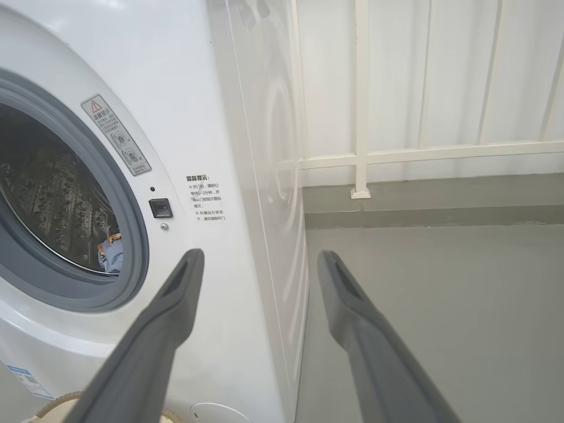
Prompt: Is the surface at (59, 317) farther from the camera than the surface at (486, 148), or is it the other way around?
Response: The surface at (486, 148).

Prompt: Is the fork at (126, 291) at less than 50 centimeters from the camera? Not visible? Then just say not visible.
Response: not visible

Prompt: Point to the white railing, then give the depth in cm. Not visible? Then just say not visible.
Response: (440, 150), 111.6 centimeters

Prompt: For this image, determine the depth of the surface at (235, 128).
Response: 24.5 centimeters.

